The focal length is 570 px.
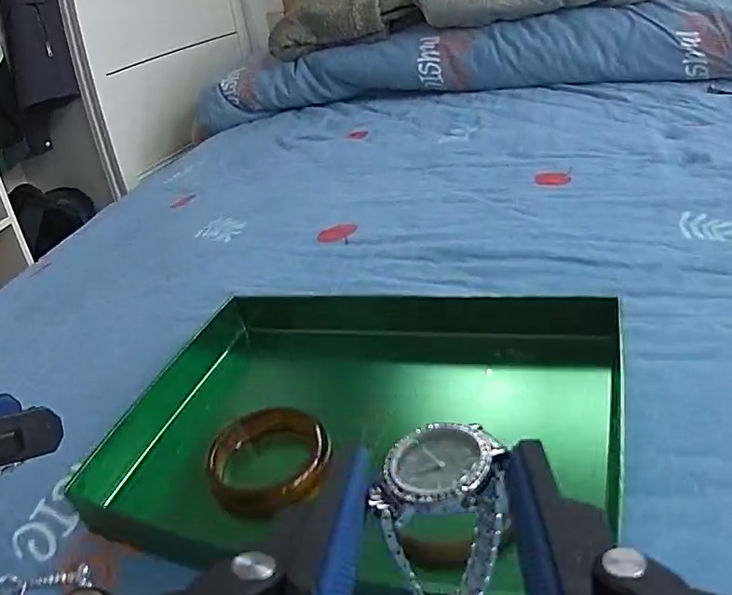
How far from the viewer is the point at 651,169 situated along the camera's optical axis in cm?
60.5

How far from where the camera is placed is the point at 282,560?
76 millimetres

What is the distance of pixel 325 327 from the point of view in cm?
43.6

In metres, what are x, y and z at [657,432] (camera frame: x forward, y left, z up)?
(0.279, -0.158, -0.075)

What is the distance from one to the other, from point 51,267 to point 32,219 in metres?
0.738

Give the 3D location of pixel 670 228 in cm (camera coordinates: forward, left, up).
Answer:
(47.5, -28.0, 6.6)

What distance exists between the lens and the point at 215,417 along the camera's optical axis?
14.87 inches

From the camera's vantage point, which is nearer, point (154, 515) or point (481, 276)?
point (154, 515)

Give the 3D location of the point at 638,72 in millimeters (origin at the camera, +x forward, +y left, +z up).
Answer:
(967, -521, 448)

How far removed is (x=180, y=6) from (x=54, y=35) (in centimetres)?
47.1

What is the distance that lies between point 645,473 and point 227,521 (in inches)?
8.89

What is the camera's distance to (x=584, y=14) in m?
0.989

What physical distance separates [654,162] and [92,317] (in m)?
0.683

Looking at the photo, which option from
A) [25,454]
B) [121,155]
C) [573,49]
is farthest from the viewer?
[121,155]

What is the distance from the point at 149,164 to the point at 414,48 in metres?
0.851

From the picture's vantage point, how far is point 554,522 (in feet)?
0.268

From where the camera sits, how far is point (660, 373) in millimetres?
318

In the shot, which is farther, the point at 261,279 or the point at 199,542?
the point at 261,279

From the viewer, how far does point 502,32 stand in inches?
41.64

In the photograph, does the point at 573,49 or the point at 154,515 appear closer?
the point at 154,515

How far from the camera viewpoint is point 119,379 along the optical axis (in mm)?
454

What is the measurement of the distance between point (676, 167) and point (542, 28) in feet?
1.885

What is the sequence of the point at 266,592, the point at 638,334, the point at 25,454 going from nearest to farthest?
the point at 266,592, the point at 25,454, the point at 638,334
